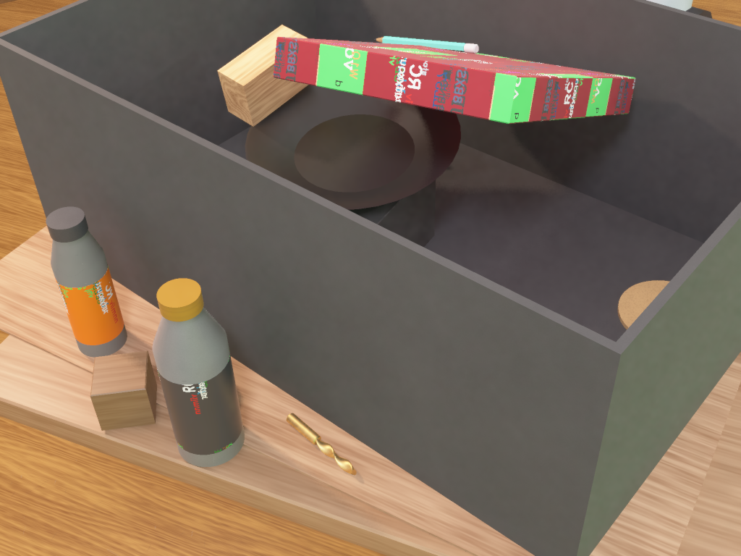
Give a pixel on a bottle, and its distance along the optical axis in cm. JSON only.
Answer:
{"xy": [85, 284], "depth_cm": 74.3}

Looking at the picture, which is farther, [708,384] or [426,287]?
[708,384]

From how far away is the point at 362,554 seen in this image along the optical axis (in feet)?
4.637

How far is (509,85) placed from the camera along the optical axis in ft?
2.056

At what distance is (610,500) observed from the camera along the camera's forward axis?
0.616m

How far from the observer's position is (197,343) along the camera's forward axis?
2.065 ft

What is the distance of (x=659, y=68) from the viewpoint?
822 mm

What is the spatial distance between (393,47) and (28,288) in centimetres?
41.1

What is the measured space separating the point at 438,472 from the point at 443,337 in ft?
0.455

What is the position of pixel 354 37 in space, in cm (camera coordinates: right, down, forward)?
(-1.8, -27.8, 105.7)

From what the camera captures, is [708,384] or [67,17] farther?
[67,17]

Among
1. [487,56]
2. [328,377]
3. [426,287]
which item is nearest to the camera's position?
[426,287]

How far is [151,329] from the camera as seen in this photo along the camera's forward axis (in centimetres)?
82.2

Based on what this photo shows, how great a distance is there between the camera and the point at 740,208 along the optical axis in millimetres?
572

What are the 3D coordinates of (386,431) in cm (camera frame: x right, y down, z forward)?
(1.2, 11.5, 68.5)

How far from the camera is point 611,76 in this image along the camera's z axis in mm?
787

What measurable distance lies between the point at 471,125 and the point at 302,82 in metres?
0.328

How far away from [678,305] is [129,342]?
0.482m
